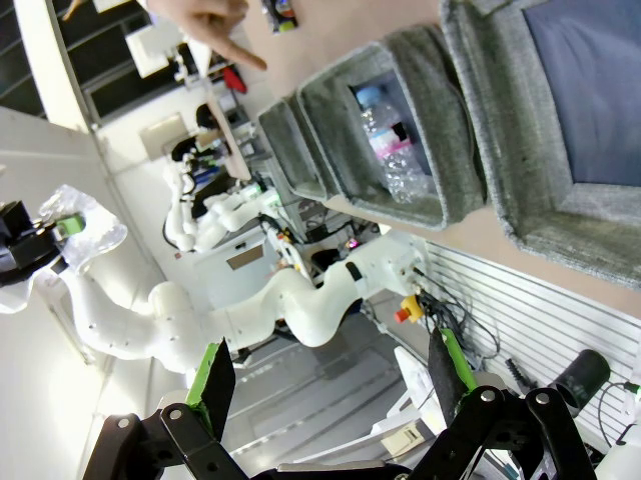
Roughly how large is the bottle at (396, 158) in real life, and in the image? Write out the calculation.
Actual span ≈ 17.3 cm
Endpoints: (366, 88), (415, 200)
Span in the image = √((415 − 366)² + (200 − 88)²) = 122 px
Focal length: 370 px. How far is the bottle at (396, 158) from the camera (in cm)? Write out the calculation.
Distance = focal length × actual span ÷ span in the image = 370 × 17.3 ÷ 122 = 52.5 cm
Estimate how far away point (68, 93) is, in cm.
434.8
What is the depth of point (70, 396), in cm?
186.8
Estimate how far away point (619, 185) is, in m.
0.220
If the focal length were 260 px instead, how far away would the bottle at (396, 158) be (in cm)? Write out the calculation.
Distance = focal length × actual span ÷ span in the image = 260 × 17.3 ÷ 122 = 36.9 cm
